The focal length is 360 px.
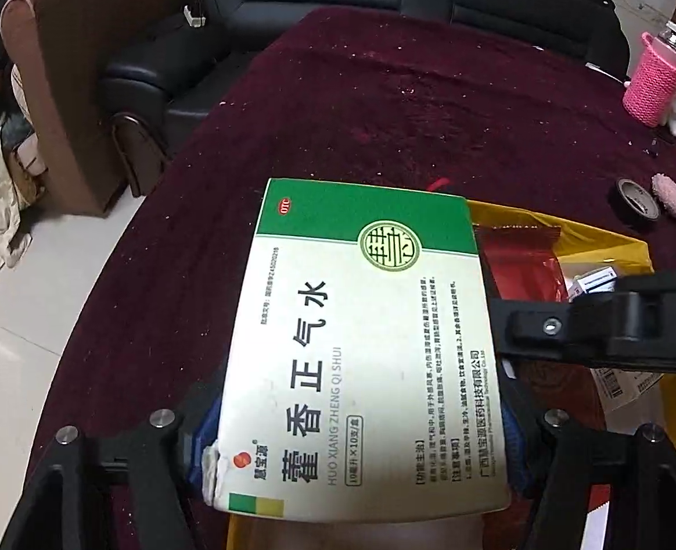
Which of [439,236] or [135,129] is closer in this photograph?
[439,236]

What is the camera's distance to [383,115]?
286mm

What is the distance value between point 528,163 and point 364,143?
0.477 ft

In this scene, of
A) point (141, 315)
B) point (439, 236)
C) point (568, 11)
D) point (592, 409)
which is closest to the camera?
point (439, 236)

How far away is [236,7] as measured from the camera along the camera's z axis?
3.452 feet

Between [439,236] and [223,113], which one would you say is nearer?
[439,236]

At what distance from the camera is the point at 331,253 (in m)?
0.104

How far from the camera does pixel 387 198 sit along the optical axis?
0.378 ft

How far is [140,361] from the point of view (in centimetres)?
15.4

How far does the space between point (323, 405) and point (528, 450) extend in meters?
0.051

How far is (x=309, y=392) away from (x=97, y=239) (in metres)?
1.368

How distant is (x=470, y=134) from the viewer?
284 mm

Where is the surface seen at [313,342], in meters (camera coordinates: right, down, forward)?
(-0.006, 0.017, 0.090)

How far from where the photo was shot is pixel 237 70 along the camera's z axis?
1041 millimetres

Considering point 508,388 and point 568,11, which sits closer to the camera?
point 508,388

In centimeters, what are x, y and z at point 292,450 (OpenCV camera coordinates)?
(-1.1, 4.1, 7.6)

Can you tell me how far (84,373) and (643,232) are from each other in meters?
0.425

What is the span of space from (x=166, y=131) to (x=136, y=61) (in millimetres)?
262

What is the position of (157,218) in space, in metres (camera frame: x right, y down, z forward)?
(-0.115, -0.034, 0.204)

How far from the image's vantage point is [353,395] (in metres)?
0.084

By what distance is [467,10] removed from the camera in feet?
3.288

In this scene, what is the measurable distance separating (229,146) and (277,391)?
215 millimetres

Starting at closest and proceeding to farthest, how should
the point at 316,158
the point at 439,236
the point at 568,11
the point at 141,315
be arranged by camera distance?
the point at 439,236 < the point at 141,315 < the point at 316,158 < the point at 568,11
